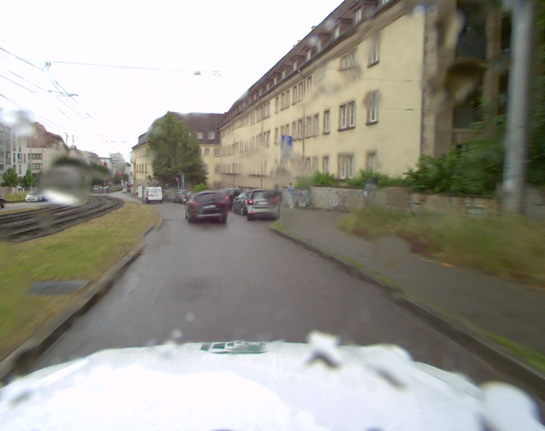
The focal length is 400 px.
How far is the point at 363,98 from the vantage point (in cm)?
2833

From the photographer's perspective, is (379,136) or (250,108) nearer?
(379,136)

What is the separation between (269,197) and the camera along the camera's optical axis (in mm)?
19460

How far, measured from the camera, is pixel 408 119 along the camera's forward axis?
23.6 metres

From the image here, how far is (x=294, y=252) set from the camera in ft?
31.0

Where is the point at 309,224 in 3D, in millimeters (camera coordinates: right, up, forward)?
(1252, -293, 14617)

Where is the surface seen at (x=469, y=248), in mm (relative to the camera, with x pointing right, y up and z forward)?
(3395, -540, 7516)

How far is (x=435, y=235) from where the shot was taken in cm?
841

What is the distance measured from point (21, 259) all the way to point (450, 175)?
16529 millimetres

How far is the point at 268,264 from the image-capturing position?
7.99 m

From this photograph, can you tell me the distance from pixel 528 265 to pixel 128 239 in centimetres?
892

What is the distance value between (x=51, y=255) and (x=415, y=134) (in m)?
20.3

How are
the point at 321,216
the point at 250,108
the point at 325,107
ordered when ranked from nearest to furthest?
the point at 321,216 → the point at 325,107 → the point at 250,108

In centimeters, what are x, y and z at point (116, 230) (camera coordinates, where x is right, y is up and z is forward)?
(-536, -49, 1321)

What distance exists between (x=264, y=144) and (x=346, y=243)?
46.2m

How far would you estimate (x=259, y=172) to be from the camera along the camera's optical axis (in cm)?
5818

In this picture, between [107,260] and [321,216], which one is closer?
[107,260]

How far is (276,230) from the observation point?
44.7ft

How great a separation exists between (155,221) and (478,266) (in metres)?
13.0

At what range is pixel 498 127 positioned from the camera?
2247cm

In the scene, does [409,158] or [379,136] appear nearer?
[409,158]

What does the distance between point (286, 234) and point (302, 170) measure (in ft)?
94.1

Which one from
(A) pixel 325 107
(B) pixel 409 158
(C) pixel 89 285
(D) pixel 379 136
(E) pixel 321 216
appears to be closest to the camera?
(C) pixel 89 285
